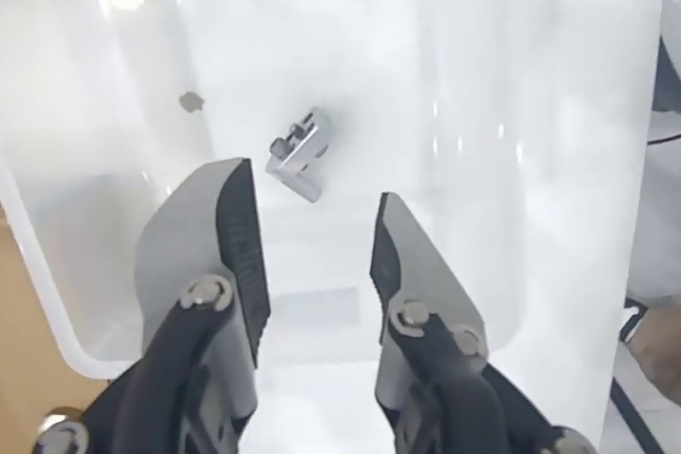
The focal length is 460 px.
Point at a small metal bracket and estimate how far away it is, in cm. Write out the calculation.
Location: (301, 155)
Endpoints: (270, 148), (321, 156)
Size in pixels = √((321 − 270)² + (156 − 148)²) = 52 px
True size ≈ 2.8 cm
Distance = focal length × true size / size in pixels = 460 × 2.8 / 52 = 24.8 cm
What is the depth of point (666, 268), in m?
0.899
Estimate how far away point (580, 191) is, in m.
0.248
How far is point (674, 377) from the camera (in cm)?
78.0
